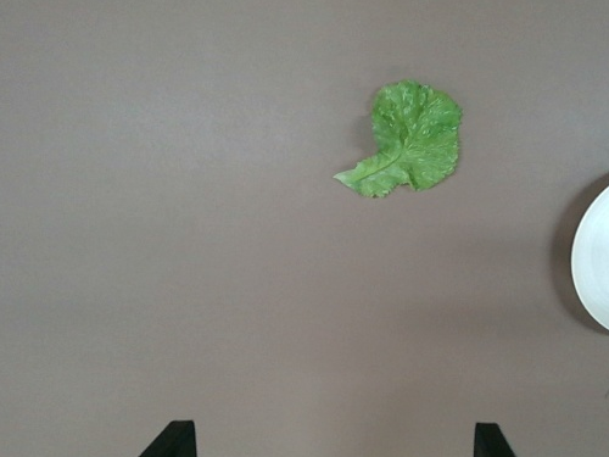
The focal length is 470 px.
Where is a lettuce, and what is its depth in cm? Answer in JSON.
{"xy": [415, 118], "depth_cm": 57.0}
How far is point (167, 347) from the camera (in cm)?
64.0
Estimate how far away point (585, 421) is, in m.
0.658
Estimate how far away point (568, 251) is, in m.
0.611
